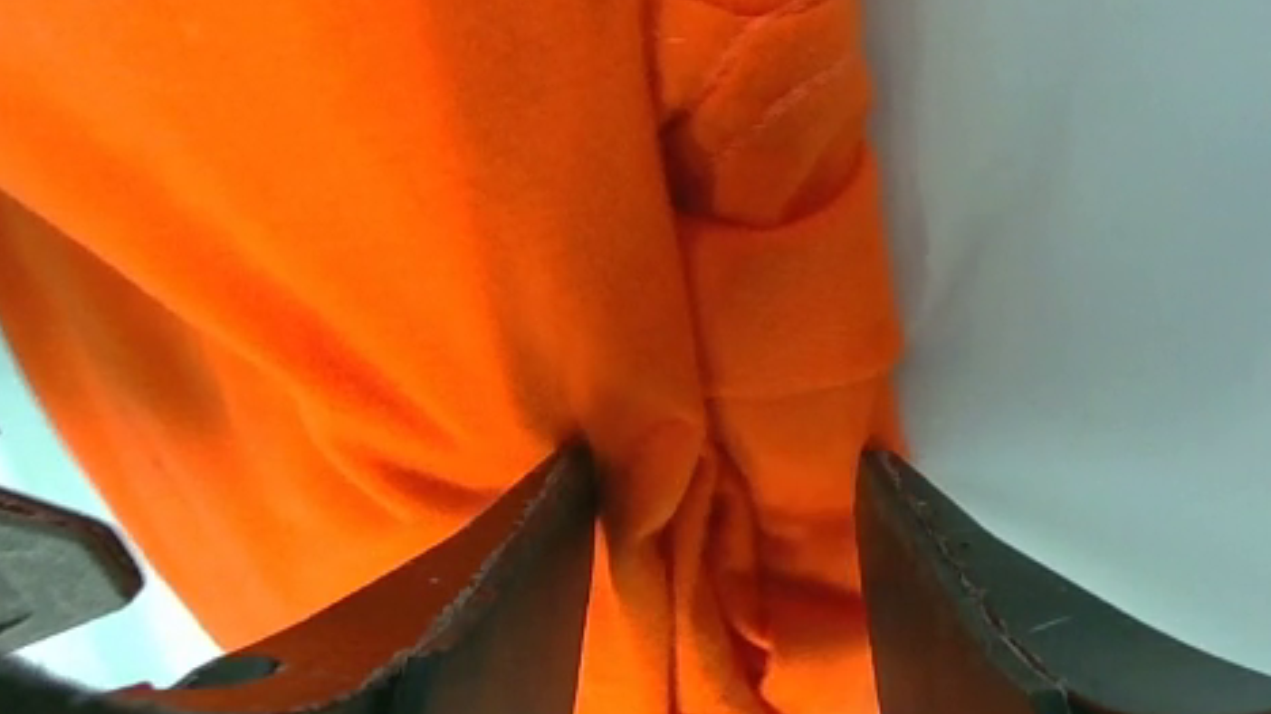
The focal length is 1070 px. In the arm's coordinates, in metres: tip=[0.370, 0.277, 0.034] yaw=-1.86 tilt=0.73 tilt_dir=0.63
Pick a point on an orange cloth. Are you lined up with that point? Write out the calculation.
Orange cloth: pixel (373, 104)
Spot straight below the gripper: (723, 469)
Offset right in the image ≈ -0.018 m
Offset up in the image ≈ 0.056 m
Image right, in the arm's axes = (cos(yaw), sin(yaw)) = (cos(-1.86), sin(-1.86)) = (-0.285, -0.958)
Image up, in the arm's axes = (-sin(yaw), cos(yaw)) = (0.958, -0.285)
Move = offset right × image right + offset up × image up = -0.018 × (-0.285, -0.958) + 0.056 × (0.958, -0.285) = (0.059, 0.001) m
Target = tip + move = (0.370, 0.277) + (0.059, 0.001) = (0.429, 0.278) m
Length of the move = √(0.059² + 0.001²) = 0.059 m
Lined up (within 0.02 m)? 0.059 ≥ 0.02, so no
